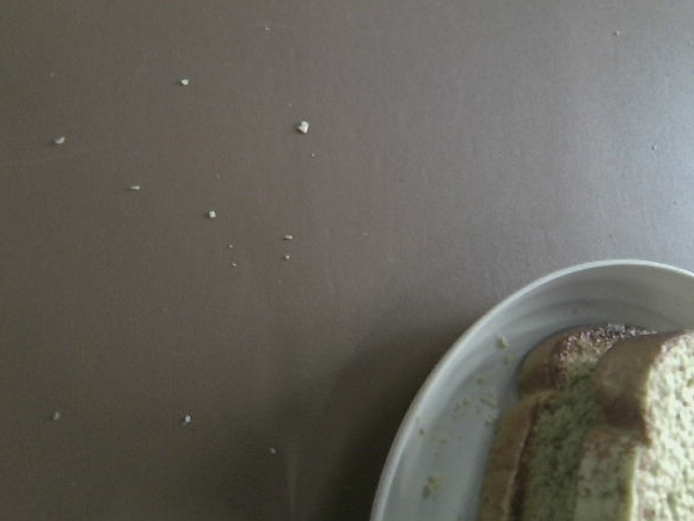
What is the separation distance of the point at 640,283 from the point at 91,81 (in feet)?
0.638

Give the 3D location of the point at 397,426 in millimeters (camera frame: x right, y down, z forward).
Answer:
(16, 54, 182)

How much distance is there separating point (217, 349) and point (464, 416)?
0.083 metres

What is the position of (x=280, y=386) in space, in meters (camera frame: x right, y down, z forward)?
(-0.021, 0.039, 0.172)

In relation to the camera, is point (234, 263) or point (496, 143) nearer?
point (234, 263)

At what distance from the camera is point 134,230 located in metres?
0.167

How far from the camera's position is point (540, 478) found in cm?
16.6

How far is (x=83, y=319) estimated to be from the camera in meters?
0.158

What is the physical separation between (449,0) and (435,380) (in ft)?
0.485

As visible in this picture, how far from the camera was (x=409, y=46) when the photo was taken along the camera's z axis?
0.209 metres

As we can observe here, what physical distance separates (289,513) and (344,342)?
0.054m

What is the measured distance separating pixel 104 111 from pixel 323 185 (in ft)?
0.234

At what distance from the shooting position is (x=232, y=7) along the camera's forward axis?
0.189 metres

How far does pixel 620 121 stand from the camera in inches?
9.32

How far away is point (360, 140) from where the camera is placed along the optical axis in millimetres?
195

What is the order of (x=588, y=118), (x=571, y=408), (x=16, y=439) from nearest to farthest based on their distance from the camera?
(x=16, y=439) → (x=571, y=408) → (x=588, y=118)

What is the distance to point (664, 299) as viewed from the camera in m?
0.202

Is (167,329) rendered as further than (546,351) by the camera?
No

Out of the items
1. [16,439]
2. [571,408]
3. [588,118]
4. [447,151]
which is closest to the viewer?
[16,439]

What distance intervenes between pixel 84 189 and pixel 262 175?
53 mm

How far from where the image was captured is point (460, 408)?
183 millimetres

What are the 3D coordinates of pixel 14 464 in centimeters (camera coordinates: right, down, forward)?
(-8.8, 5.4, 14.7)

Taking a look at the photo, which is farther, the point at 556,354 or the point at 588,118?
the point at 588,118
